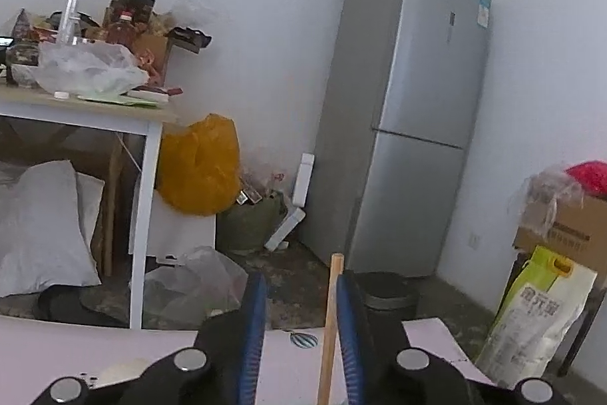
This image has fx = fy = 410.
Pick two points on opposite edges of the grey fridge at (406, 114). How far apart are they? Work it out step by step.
Real size ≈ 83.3 cm
Edge pixels: (323, 98), (474, 128)
Size in the image = √((474 - 323)² + (128 - 98)²) = 154 px
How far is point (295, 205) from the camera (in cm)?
217.6
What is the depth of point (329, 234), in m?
2.067
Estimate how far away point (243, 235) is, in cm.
194.5
